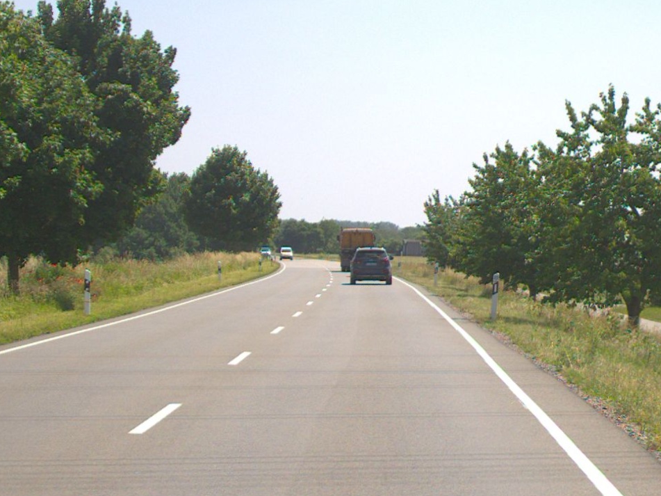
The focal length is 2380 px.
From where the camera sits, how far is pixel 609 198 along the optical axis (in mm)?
54122

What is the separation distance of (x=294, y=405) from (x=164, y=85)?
39.2 meters

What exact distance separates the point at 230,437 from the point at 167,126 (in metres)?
42.2

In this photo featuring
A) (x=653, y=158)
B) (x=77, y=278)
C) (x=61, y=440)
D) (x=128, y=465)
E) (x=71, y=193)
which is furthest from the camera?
(x=77, y=278)

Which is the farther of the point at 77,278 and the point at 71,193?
the point at 77,278

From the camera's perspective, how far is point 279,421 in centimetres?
2105

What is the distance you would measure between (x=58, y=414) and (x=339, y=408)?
9.24ft

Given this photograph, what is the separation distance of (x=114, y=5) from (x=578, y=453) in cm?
6019

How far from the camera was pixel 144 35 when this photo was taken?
7615 centimetres

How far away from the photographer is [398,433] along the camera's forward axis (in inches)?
781

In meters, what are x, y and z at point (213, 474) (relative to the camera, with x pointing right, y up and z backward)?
(-0.79, -1.52, -16.15)

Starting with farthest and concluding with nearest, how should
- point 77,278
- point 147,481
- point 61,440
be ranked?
point 77,278 → point 61,440 → point 147,481

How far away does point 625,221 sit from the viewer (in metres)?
51.9

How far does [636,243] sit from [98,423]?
111 ft

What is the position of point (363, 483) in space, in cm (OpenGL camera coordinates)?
(21, -154, -1569)

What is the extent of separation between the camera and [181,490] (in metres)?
15.0

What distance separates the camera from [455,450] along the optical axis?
18.0m

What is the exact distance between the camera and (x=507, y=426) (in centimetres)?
2030

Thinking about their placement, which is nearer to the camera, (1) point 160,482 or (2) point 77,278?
(1) point 160,482

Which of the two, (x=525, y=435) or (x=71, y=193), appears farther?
(x=71, y=193)

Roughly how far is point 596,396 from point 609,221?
27.0 meters

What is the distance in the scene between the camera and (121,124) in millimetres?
59932

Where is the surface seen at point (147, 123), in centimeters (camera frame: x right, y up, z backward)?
(-465, 315, -6102)
